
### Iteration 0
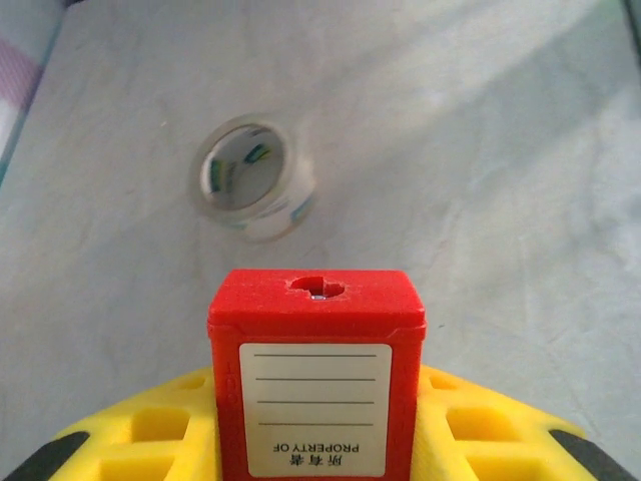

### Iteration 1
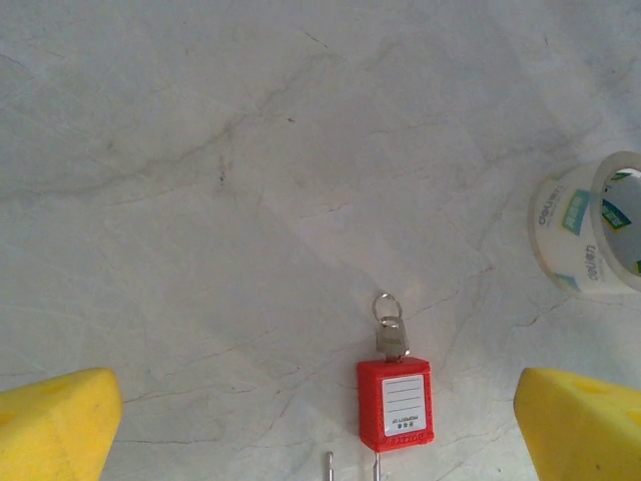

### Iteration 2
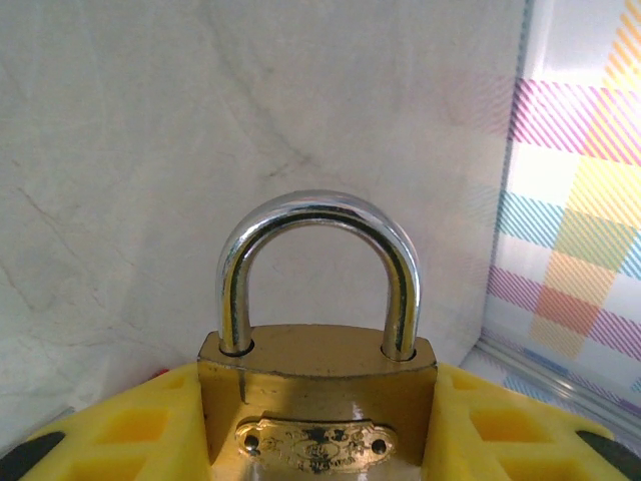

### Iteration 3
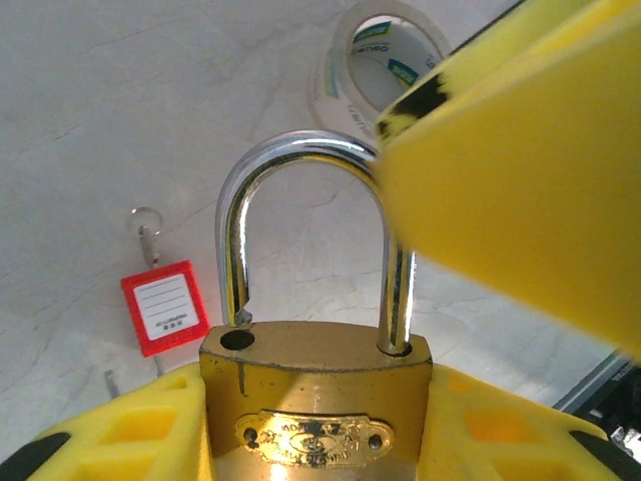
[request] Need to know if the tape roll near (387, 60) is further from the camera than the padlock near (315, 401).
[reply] yes
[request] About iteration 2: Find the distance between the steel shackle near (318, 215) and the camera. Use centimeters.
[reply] 7.4 centimetres
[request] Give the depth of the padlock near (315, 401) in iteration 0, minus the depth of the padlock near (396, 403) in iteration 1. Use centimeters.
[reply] -14.5 centimetres
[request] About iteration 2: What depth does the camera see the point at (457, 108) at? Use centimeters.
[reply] 37.6 centimetres
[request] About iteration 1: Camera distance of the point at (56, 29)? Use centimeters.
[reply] 20.2 centimetres
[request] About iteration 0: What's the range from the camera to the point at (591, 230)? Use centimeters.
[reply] 25.9 centimetres
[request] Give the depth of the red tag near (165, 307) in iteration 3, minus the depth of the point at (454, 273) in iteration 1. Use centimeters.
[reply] -5.2 centimetres
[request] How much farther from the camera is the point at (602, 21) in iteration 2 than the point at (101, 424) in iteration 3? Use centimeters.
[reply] 32.6 centimetres
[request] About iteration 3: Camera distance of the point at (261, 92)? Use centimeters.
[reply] 27.9 centimetres
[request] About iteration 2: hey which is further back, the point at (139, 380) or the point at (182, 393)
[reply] the point at (139, 380)
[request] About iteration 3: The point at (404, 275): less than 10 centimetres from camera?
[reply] yes
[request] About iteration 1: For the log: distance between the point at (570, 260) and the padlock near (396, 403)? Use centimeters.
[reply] 17.0 centimetres
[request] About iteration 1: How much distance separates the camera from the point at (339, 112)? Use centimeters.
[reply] 25.5 centimetres
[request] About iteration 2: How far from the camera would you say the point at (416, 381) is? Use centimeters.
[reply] 7.8 centimetres
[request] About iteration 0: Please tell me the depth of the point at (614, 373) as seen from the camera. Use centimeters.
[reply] 22.9 centimetres
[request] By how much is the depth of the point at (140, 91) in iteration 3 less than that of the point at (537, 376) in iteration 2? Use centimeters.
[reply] 55.8 centimetres
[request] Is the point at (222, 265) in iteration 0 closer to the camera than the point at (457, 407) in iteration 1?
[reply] no
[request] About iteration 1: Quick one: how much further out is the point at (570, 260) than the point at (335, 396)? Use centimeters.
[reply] 5.3 centimetres
